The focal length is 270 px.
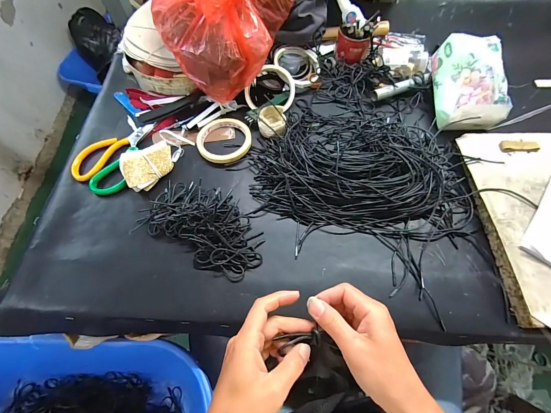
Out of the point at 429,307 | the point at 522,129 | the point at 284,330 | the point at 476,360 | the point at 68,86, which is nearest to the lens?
the point at 284,330

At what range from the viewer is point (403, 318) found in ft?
1.178

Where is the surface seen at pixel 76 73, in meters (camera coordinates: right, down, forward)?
(-1.007, -0.675, 1.369)

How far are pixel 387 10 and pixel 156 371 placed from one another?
866mm

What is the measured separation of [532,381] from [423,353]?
797mm

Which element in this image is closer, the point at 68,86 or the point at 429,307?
the point at 429,307

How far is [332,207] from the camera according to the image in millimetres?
408

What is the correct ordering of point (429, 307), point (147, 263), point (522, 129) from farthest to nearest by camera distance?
point (522, 129) → point (147, 263) → point (429, 307)

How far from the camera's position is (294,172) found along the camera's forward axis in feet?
1.341

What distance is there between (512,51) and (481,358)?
86.7cm

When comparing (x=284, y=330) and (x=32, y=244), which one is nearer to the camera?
(x=284, y=330)

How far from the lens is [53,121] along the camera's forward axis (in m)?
1.342

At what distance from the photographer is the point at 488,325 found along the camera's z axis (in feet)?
1.147

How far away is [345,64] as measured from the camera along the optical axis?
1.739 ft

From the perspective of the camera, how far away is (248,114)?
18.96 inches

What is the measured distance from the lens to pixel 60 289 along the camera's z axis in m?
0.377

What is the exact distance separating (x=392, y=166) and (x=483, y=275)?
0.645 ft

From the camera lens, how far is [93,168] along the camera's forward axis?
450 millimetres

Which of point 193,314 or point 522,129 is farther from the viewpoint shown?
point 522,129

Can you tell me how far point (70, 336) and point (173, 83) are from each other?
436 mm

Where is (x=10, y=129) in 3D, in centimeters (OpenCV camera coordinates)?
(-112.8, -32.6, 114.8)

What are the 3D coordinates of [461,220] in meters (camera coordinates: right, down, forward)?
(0.289, 0.022, 0.419)

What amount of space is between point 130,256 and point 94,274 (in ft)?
0.176
